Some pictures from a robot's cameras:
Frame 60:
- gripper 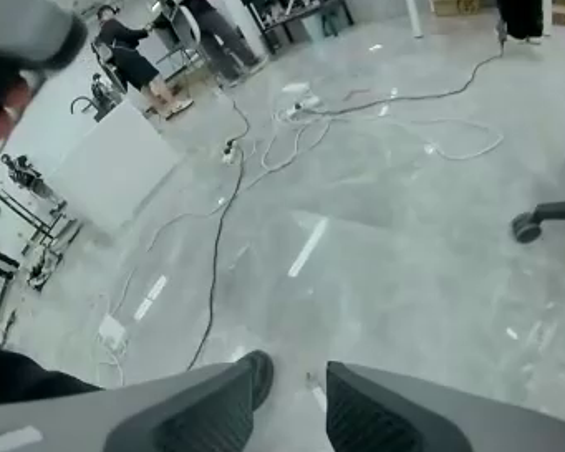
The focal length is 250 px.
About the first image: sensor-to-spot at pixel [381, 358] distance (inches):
18.1
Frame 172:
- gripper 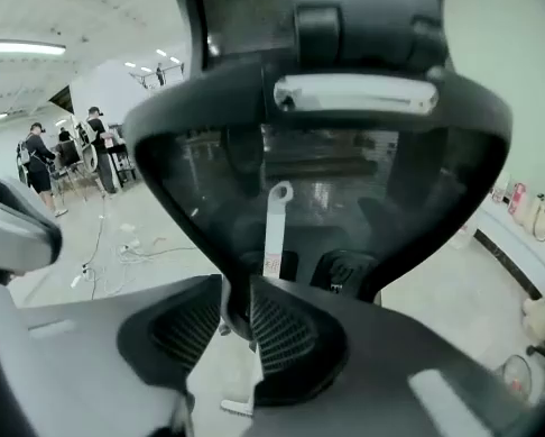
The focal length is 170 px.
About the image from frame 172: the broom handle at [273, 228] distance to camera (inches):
7.9
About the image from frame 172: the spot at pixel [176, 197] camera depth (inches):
8.8
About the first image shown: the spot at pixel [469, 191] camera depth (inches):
23.6
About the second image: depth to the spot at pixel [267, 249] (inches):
8.2
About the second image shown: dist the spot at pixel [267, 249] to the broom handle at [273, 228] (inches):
1.1
